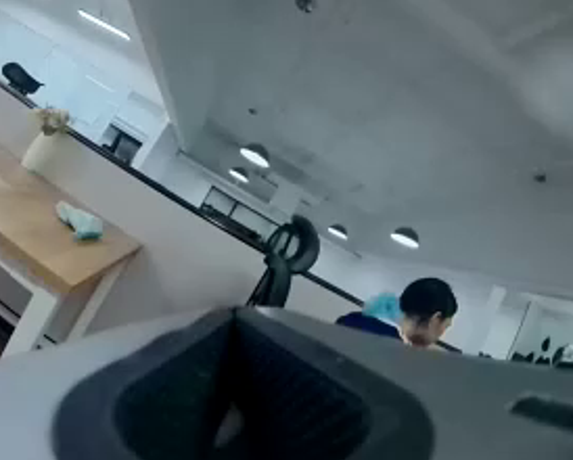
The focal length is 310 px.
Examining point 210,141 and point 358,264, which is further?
point 358,264

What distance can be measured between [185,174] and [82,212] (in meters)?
6.386

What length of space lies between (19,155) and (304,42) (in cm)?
341.0

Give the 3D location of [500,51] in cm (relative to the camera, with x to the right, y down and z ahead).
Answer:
(214.6, -157.4, 250.4)

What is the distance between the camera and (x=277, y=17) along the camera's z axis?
319.2 centimetres

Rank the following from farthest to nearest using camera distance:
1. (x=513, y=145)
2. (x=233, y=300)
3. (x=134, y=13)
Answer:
1. (x=513, y=145)
2. (x=134, y=13)
3. (x=233, y=300)

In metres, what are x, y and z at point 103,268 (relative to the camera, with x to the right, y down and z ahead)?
(-0.469, 0.119, 0.751)

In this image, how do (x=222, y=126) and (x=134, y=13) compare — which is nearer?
(x=134, y=13)

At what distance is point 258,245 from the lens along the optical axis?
4.728ft

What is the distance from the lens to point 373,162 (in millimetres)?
5468

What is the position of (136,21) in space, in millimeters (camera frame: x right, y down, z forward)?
(-1292, -1813, 2166)

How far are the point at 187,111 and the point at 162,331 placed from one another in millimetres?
5414

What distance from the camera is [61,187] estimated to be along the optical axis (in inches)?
46.35

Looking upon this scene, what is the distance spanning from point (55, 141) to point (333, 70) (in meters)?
3.523

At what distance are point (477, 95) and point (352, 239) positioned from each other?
200.48 inches

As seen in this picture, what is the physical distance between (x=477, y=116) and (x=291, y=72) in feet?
8.164

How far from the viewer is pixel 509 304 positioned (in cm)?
617.4

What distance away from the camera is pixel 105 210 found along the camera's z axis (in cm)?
124.0

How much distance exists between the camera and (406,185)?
5.666m

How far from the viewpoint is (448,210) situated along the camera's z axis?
5.821 meters

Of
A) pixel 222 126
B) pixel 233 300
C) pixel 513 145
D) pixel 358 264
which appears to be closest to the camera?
pixel 233 300

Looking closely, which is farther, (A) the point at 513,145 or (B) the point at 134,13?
(A) the point at 513,145

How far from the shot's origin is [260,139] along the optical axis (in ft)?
20.570
